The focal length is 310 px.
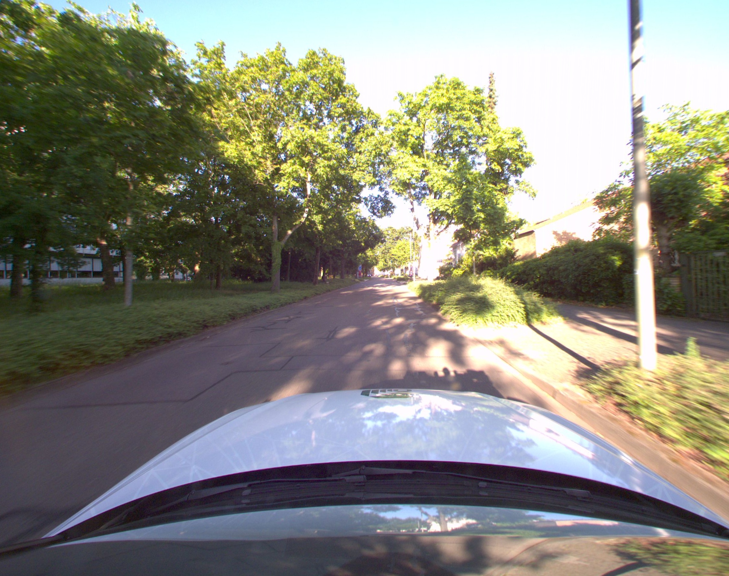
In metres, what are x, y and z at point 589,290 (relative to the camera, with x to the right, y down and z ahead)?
(8.24, 0.09, 10.92)

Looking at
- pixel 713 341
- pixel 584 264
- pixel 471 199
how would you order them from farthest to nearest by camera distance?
pixel 471 199
pixel 584 264
pixel 713 341

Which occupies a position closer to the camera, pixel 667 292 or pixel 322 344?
pixel 322 344

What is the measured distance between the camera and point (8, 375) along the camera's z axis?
14.6 feet

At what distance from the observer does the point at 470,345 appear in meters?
6.66

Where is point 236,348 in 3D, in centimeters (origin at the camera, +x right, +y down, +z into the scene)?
(-274, 127, 703)

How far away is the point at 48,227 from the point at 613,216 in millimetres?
19887

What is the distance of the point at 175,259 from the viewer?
20.4m

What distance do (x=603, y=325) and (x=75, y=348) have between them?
10.6m

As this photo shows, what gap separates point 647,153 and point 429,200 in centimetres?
1021

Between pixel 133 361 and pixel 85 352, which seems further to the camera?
pixel 133 361

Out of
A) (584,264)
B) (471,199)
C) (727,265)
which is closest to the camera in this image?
(727,265)

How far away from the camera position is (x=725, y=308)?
6.93 metres

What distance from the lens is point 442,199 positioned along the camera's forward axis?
12785 mm

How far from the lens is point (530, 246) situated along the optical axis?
22031 millimetres

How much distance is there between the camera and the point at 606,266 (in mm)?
9858

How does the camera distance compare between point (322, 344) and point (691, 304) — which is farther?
point (691, 304)

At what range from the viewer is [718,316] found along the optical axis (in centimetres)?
736

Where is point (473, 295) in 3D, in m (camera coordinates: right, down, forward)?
(3.45, 0.22, 9.56)

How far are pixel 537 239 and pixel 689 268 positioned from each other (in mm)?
14364

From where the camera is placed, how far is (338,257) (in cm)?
5275

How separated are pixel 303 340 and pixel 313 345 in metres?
0.64

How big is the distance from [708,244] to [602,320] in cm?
313
